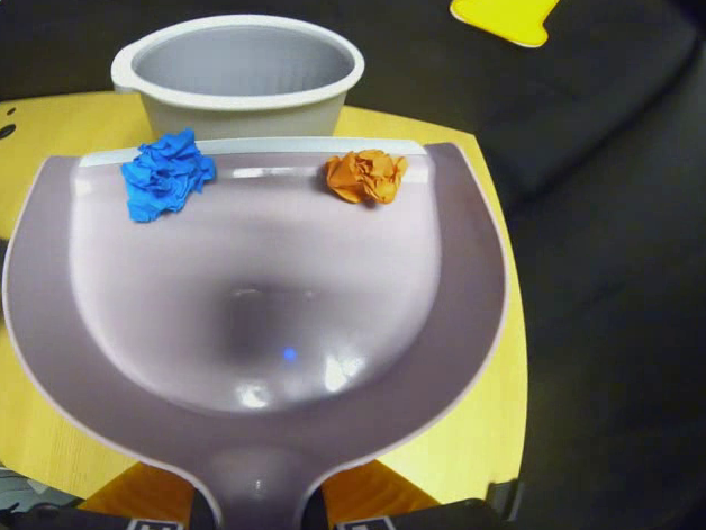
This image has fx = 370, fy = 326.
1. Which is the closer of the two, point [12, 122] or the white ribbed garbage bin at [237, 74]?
The white ribbed garbage bin at [237, 74] sits closer.
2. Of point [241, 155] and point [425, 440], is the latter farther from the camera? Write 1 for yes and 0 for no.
1
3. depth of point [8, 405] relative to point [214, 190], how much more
It's 4.2 cm deeper.
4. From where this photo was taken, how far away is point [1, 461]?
I'd estimate 19.3 cm.
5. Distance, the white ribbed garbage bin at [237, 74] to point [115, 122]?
approx 31.3 cm
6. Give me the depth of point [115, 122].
It's roughly 50.1 cm from the lens.
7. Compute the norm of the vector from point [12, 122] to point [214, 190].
75.7 cm or so.
